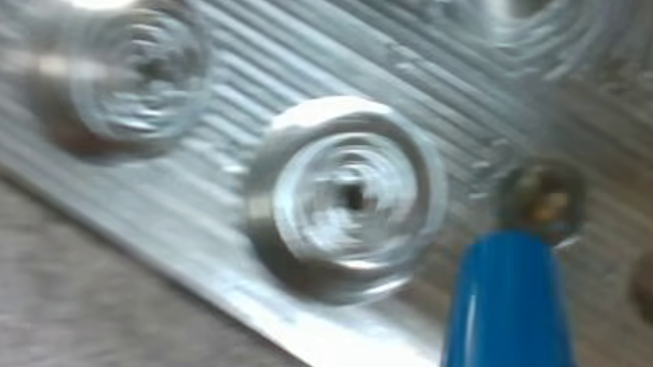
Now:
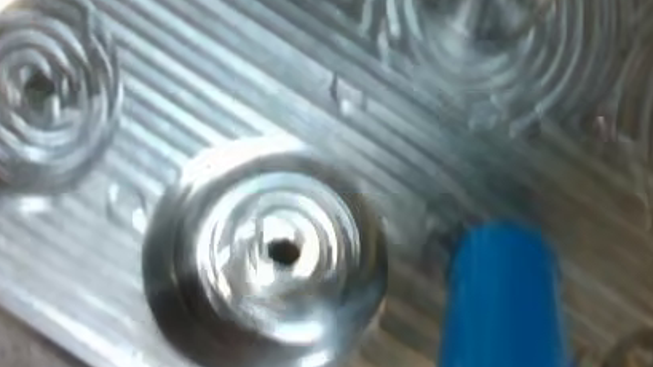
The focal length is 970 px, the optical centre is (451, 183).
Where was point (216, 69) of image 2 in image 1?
[295, 40]
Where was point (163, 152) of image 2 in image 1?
[254, 110]
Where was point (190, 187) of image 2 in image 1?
[279, 140]
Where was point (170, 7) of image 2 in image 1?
out of view
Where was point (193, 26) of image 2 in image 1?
[276, 5]
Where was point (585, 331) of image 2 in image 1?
[618, 248]
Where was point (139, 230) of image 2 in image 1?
[238, 178]
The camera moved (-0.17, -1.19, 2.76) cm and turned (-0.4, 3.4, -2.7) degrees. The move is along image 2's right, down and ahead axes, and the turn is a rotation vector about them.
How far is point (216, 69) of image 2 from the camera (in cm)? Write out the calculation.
Match in image 1: (295, 40)
Lens distortion: small
Without the rotation = (295, 40) rotated by (0.4, -3.4, 2.7) degrees = (242, 23)
Shift in y = 23 - 69 = -46 px
Pixels from centre = 23 - 183 = -160 px
Depth = (focal length · move down - pixels from centre · move ahead) / shift = (970 · (-1.19) - (-160) · 2.76) / (-46) = (-1154.3 - (-441.6)) / (-46) = -712.7 / (-46) = 15.5 cm
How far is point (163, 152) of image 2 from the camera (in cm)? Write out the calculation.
Match in image 1: (254, 110)
Lens distortion: small
Without the rotation = (254, 110) rotated by (0.4, -3.4, 2.7) degrees = (197, 91)
Shift in y = 91 - 152 = -61 px
Pixels from centre = 91 - 183 = -92 px
Depth = (focal length · move down - pixels from centre · move ahead) / shift = (970 · (-1.19) - (-92) · 2.76) / (-61) = (-1154.3 - (-253.92)) / (-61) = -900.38 / (-61) = 14.8 cm
